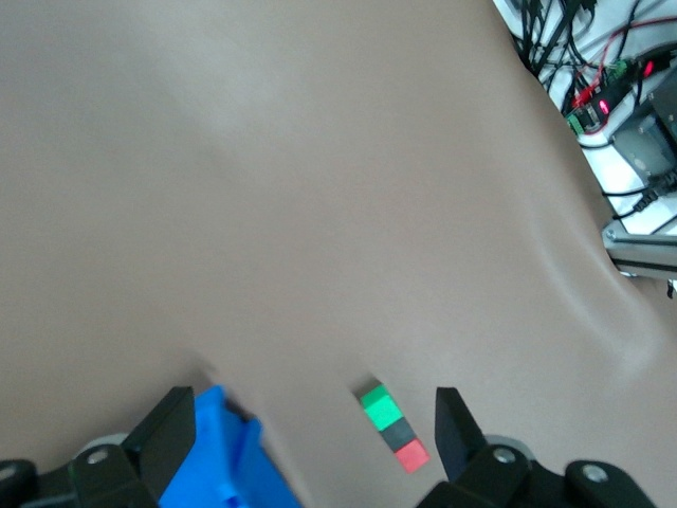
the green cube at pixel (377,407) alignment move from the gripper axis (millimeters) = right by 56 / down by 163
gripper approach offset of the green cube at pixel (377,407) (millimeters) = 353
